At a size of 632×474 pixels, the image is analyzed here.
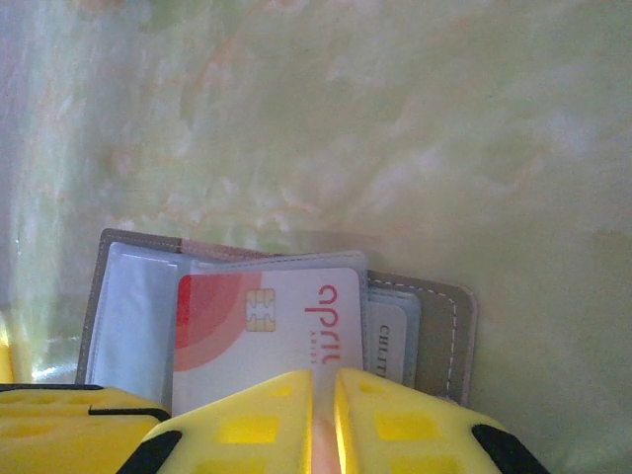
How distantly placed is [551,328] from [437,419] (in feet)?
0.095

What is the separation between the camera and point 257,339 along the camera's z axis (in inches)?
4.12

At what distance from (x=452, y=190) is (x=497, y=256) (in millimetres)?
17

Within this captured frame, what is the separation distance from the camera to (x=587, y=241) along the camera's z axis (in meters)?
0.070

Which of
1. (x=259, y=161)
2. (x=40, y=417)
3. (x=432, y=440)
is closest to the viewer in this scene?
(x=432, y=440)

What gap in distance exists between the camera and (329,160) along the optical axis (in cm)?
10.9

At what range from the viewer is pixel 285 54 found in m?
0.121

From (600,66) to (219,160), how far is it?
4.52 inches

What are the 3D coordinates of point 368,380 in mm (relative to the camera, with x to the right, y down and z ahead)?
(11, 31, 83)

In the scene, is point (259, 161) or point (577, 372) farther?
point (259, 161)

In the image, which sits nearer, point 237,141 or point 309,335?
point 309,335

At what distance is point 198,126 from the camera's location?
0.152m

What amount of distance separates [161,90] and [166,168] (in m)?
0.036

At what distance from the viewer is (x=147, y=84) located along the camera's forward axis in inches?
7.06

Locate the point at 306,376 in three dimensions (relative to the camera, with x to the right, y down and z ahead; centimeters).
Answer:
(-0.3, 3.1, 8.6)

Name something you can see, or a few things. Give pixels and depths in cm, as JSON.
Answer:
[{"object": "grey card holder", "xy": [439, 336], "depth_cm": 8.8}]

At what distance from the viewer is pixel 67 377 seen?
0.245 metres

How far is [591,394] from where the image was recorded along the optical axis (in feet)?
0.229
